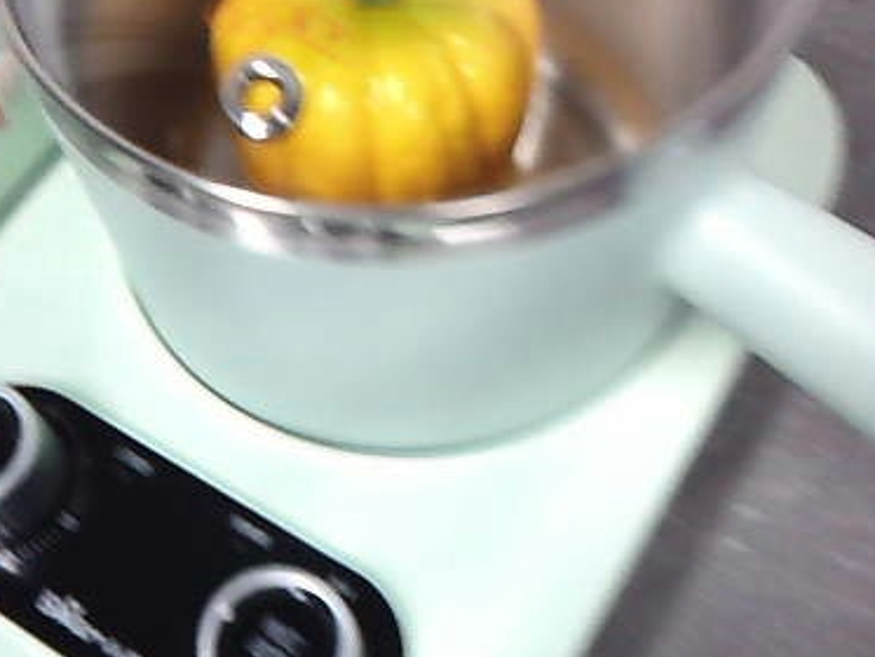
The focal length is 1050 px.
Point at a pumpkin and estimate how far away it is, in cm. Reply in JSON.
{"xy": [378, 57], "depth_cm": 22.6}
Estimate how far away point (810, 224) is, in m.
0.190
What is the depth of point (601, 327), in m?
0.215
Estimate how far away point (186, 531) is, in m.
0.246
